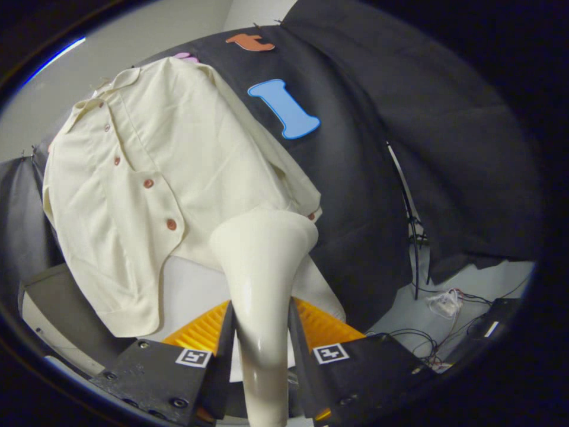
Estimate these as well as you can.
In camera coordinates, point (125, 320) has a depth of 0.181 m.
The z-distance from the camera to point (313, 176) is 0.632 m.
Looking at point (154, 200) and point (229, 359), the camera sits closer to point (229, 359).
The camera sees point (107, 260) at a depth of 0.190 m.
